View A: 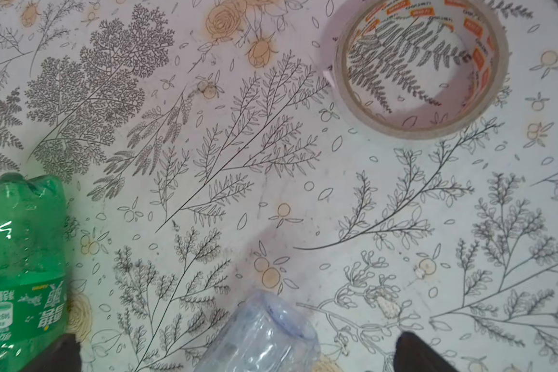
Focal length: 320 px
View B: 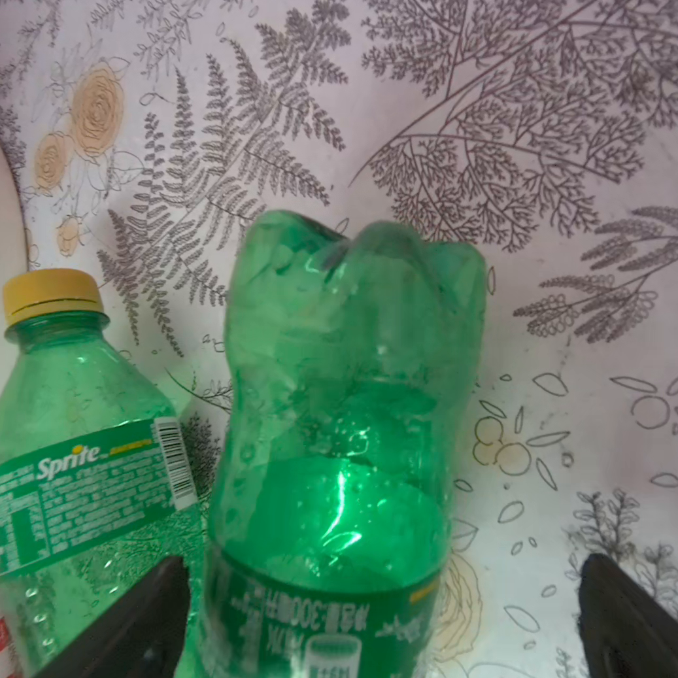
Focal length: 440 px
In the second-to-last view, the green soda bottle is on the left.
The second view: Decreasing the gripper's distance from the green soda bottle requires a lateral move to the left.
